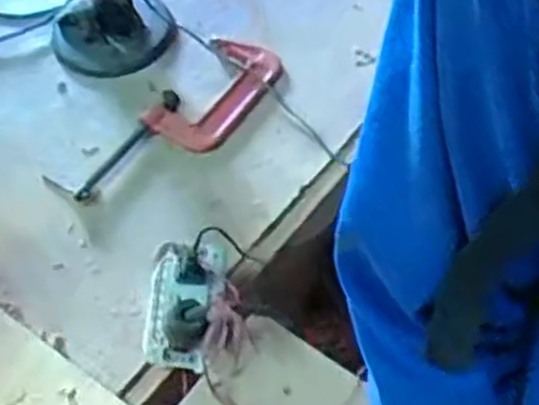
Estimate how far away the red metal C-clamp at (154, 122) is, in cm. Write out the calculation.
Endpoints: (81, 203), (269, 50)
Physical size ≈ 26.7 cm
Size in pixels = √((269 − 81)² + (203 − 50)²) = 242 px
Focal length ≈ 730 px
Distance from the camera = focal length × physical size ÷ size in pixels = 730 × 26.7 ÷ 242 = 80.5 cm
